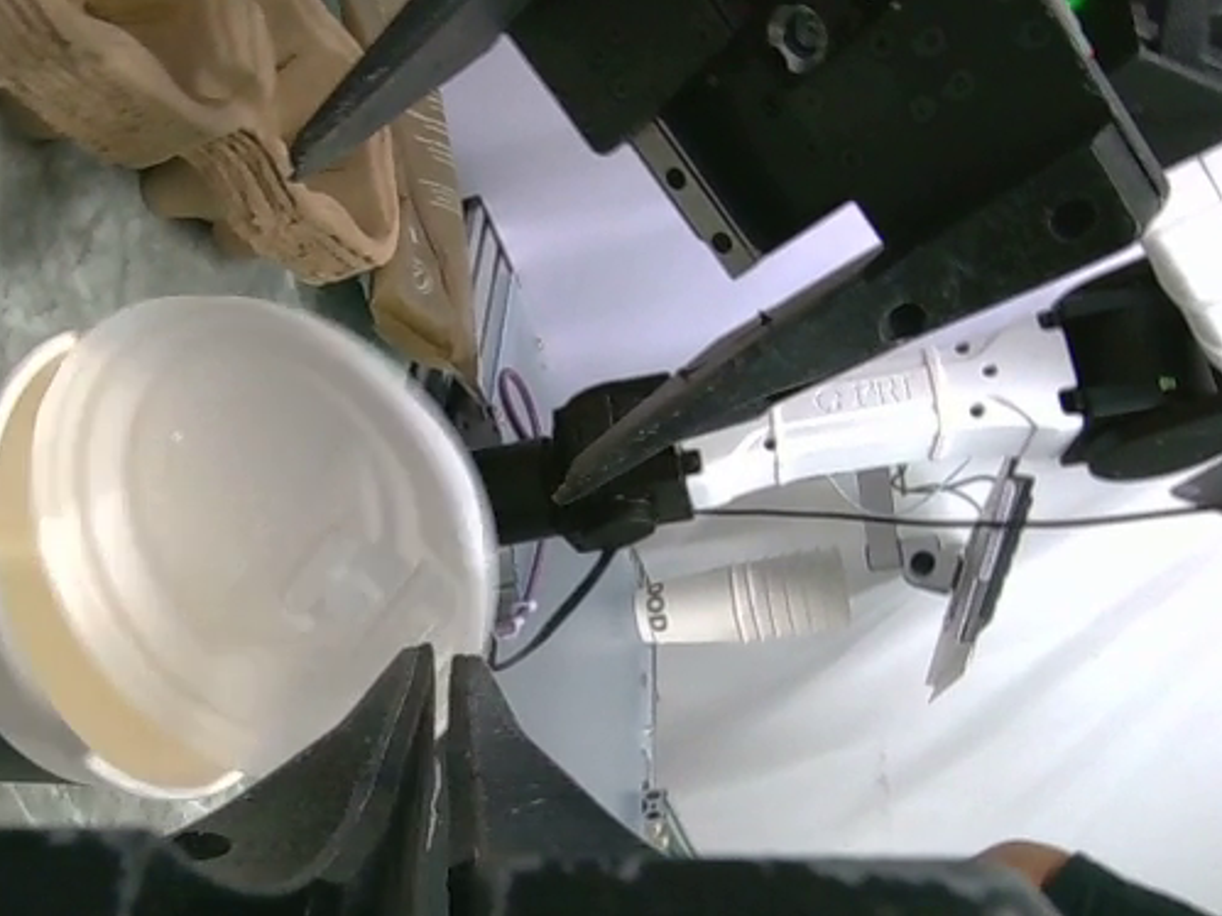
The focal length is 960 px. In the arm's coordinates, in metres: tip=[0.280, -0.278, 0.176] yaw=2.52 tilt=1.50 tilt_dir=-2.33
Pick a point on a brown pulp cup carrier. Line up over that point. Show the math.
Brown pulp cup carrier: at (121, 82)
Spot straight below the gripper: (192, 718)
Offset right in the picture ~ -0.024 m
Offset up in the picture ~ 0.181 m
Picture right, in the arm's axes = (cos(yaw), sin(yaw)) = (cos(2.52), sin(2.52)) = (-0.813, 0.582)
Picture up, in the arm's axes = (-sin(yaw), cos(yaw)) = (-0.582, -0.813)
Move = offset right * picture right + offset up * picture up = -0.024 * (-0.813, 0.582) + 0.181 * (-0.582, -0.813) = (-0.086, -0.161) m
New position = tip + move = (0.280, -0.278) + (-0.086, -0.161) = (0.194, -0.439) m
Distance to move = sqrt((-0.086)**2 + (-0.161)**2) = 0.183 m
Lined up to begin with (within 0.02 m)? 0.183 >= 0.02, so no
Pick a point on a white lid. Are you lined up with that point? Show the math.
White lid: at (263, 510)
Spot straight below the gripper: (192, 718)
Offset right in the picture ~ -0.014 m (as if seen from straight overhead; perspective puts the point's pixel right of the landing spot)
Offset up in the picture ~ 0.030 m
Picture right, in the arm's axes = (cos(yaw), sin(yaw)) = (cos(2.52), sin(2.52)) = (-0.813, 0.582)
Picture up, in the arm's axes = (-sin(yaw), cos(yaw)) = (-0.582, -0.813)
Move = offset right * picture right + offset up * picture up = -0.014 * (-0.813, 0.582) + 0.030 * (-0.582, -0.813) = (-0.006, -0.033) m
New position = tip + move = (0.280, -0.278) + (-0.006, -0.033) = (0.274, -0.311) m
Distance to move = sqrt((-0.006)**2 + (-0.033)**2) = 0.034 m
Lined up (within 0.02 m)? 0.034 >= 0.02, so no
